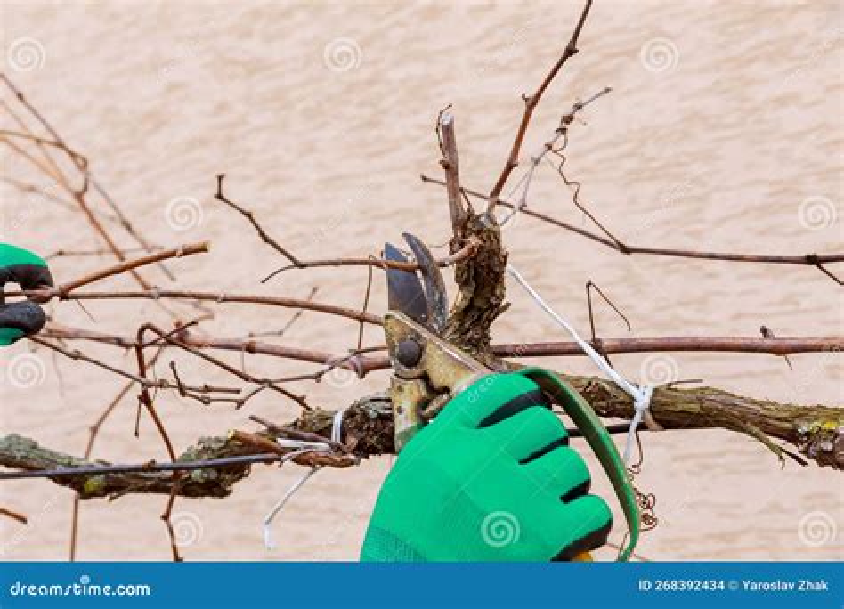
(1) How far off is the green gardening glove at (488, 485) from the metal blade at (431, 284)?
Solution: 12.3 cm
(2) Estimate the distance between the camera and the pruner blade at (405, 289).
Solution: 77.2 cm
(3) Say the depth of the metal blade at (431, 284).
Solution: 77.4 cm
